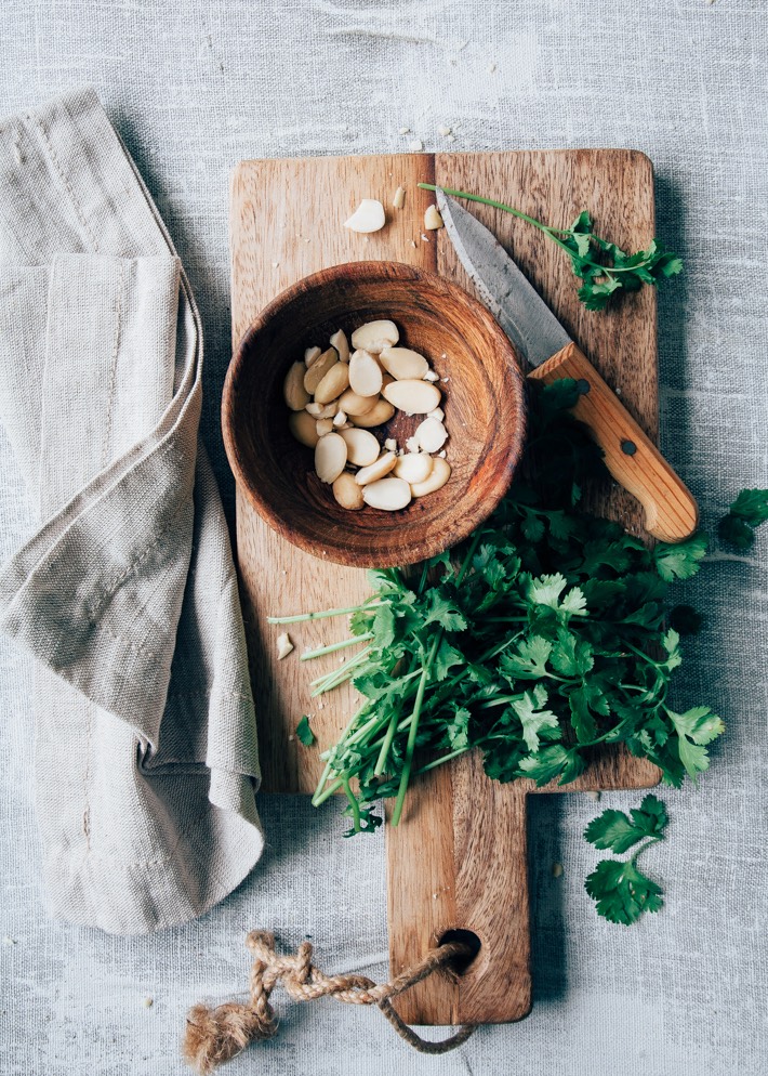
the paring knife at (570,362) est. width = 2.3 centimetres
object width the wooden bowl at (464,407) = 13.6 centimetres
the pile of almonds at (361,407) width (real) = 6.7 centimetres
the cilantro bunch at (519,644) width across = 14.6 centimetres
